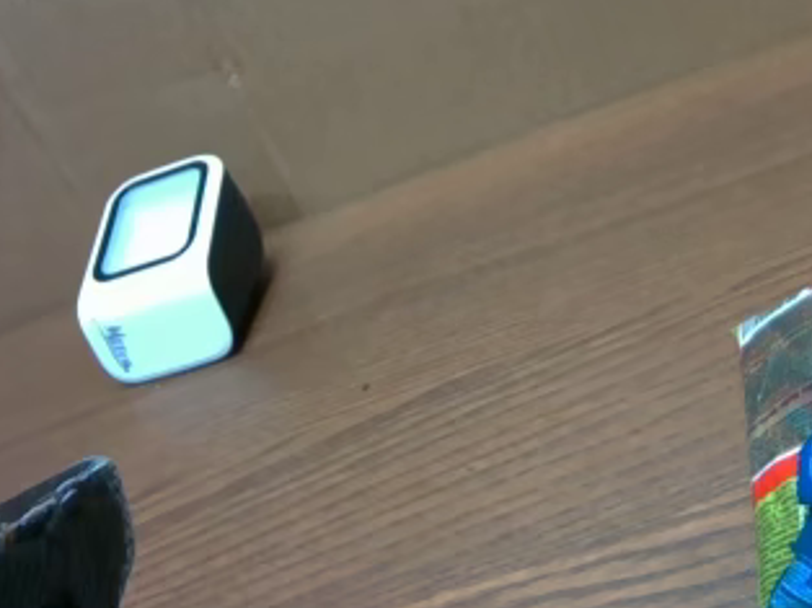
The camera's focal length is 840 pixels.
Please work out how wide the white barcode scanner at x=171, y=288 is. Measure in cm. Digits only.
11.6
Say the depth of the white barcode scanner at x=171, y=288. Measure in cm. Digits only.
48.4
